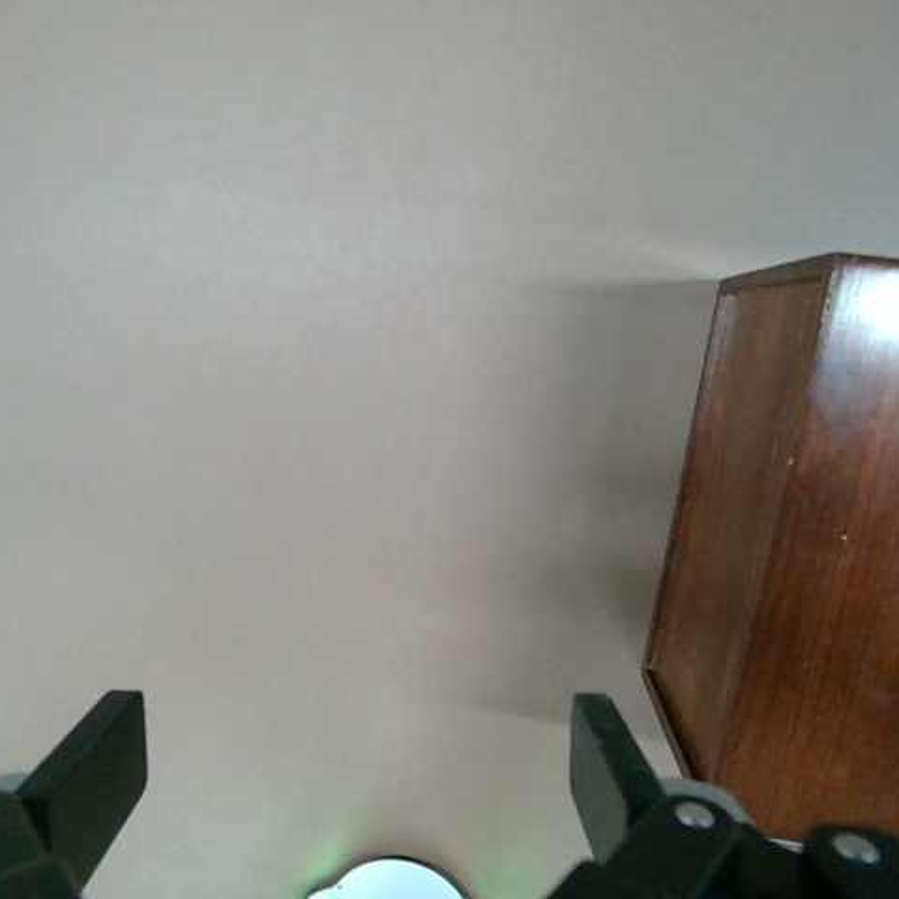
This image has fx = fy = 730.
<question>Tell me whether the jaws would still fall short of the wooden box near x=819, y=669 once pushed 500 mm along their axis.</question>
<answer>No.</answer>
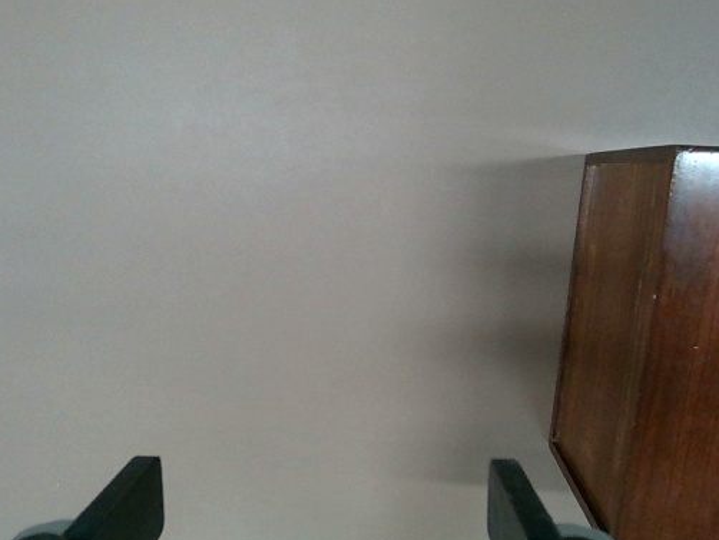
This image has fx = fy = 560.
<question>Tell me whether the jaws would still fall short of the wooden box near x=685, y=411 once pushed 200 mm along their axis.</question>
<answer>Yes.</answer>
